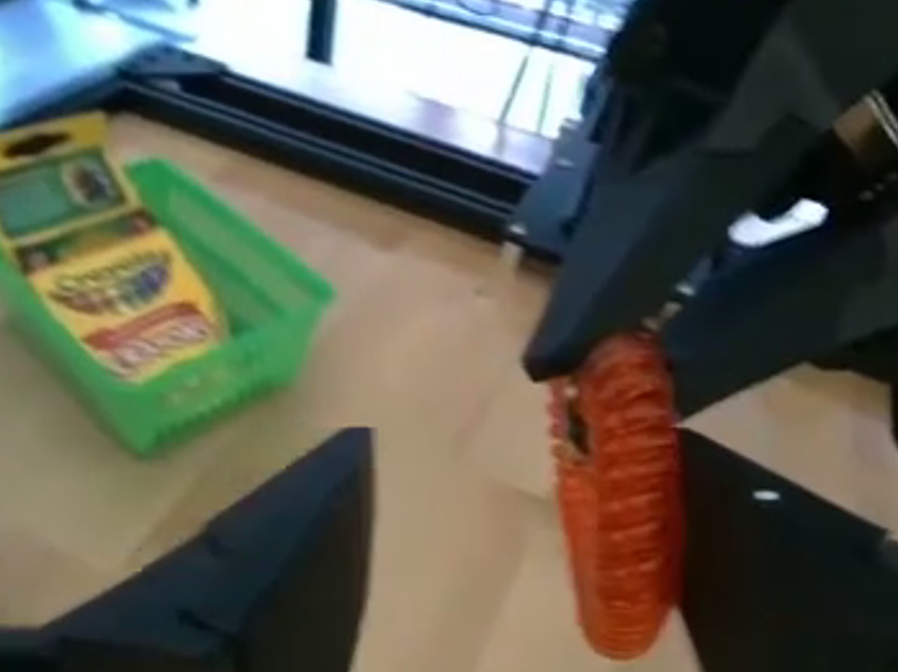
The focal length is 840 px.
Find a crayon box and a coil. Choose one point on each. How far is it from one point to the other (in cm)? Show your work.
Crayon box: at (122, 292), depth ≈ 39.0 cm
Coil: at (608, 361), depth ≈ 10.7 cm
Gap across the image ≈ 17.1 cm
Depth gap = 39.0 − 10.7 = 28.3 cm
Distance = √(gap across the image² + depth gap²) = √(17.1² + 28.3²) = 33.1 cm
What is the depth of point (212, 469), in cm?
36.5
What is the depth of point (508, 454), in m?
0.401
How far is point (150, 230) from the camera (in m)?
0.417
